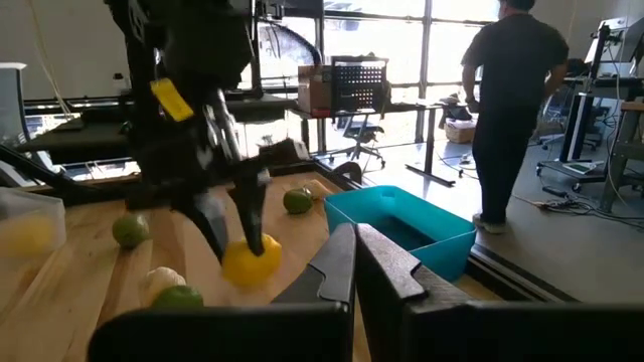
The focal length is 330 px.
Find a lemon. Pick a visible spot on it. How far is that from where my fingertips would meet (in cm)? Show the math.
Where the fingertips would meet: at (359, 237), depth ≈ 10.9 cm
Lemon: at (253, 262), depth ≈ 31.8 cm
Ahead = object depth - fingertip depth = 31.8 - 10.9 = 20.9 cm
Right of the fingertips ≈ -8.4 cm
Down from the fingertips ≈ 6.1 cm
Total distance = √(ahead² + right² + down²) = √(20.9² + (-8.4)² + 6.1²) = 23.3 cm
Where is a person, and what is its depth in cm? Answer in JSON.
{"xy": [513, 112], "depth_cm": 188.2}
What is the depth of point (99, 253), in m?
0.461
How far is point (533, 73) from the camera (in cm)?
183.7
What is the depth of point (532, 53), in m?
1.798
